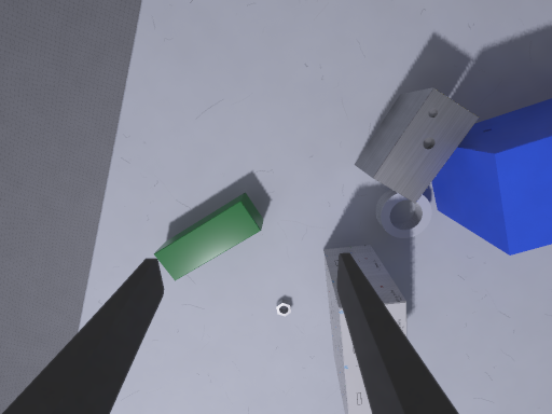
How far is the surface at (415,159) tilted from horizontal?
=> 0 degrees
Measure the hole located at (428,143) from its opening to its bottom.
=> 0.6cm
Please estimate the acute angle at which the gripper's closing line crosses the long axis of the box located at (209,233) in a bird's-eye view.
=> 31 degrees
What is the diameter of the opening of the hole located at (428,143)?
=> 0.9cm
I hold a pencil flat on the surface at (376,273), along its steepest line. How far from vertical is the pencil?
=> 0 degrees
